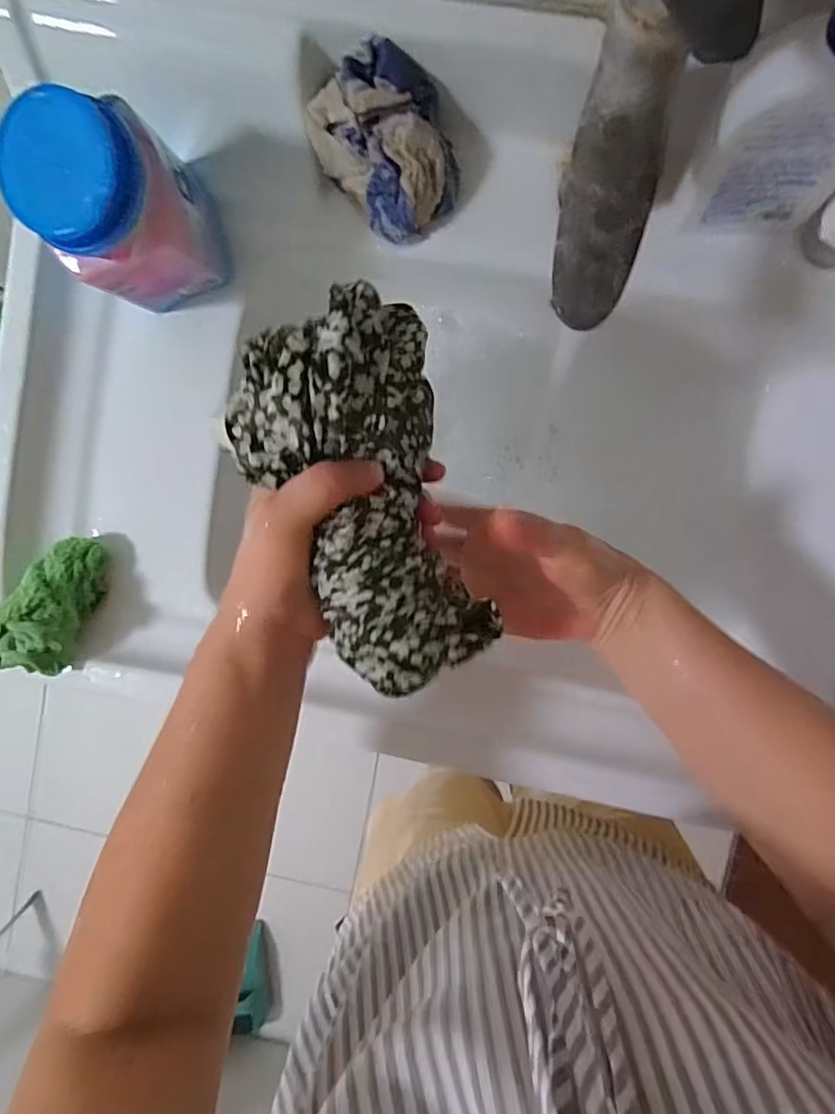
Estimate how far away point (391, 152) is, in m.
0.348
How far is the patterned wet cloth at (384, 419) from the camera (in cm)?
29.2
